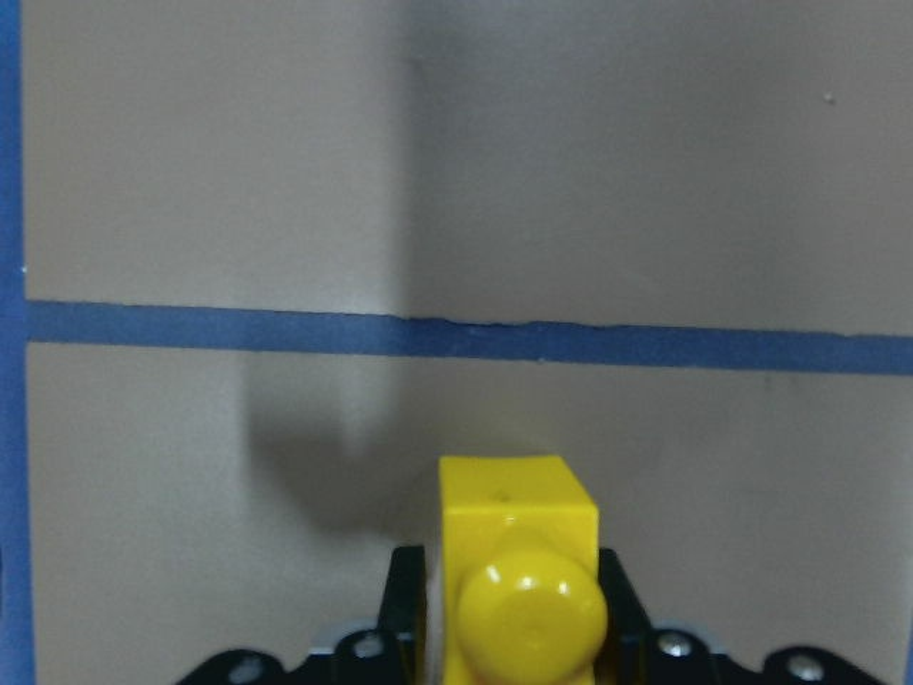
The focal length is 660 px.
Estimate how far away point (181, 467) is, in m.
0.164
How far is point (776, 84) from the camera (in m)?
0.159
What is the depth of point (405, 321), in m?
0.162
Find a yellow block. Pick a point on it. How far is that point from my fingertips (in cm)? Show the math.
Where the fingertips would meet: pixel (511, 582), depth ≈ 16.0 cm
Yellow block: pixel (524, 602), depth ≈ 12.0 cm
Forward = object depth - fingertip depth = 12.0 - 16.0 = -4.0 cm
Right of the fingertips ≈ -0.1 cm
Down from the fingertips ≈ -1.1 cm
Distance = sqrt(forward^2 + right^2 + down^2) = sqrt((-4.0)^2 + (-0.1)^2 + (-1.1)^2) = 4.1 cm
